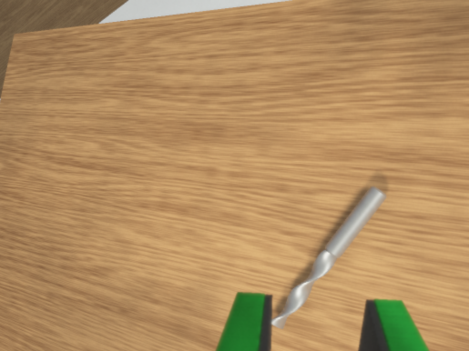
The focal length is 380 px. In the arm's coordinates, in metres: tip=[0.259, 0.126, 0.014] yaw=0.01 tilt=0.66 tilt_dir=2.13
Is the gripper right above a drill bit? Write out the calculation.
Drill bit: at (332, 251)
Spot straight below the gripper: (378, 295)
Offset right in the picture ≈ -0.022 m
Offset up in the picture ≈ 0.021 m
Picture right, in the arm's axes = (cos(yaw), sin(yaw)) = (cos(0.01), sin(0.01)) = (1.000, 0.010)
Picture up, in the arm's axes = (-sin(yaw), cos(yaw)) = (-0.010, 1.000)
Move = offset right × picture right + offset up × picture up = -0.022 × (1.000, 0.010) + 0.021 × (-0.010, 1.000) = (-0.022, 0.021) m
Target = tip + move = (0.259, 0.126) + (-0.022, 0.021) = (0.237, 0.147) m
Distance to move = √((-0.022)² + 0.021²) = 0.030 m
Lined up (within 0.02 m)? 0.030 ≥ 0.02, so no
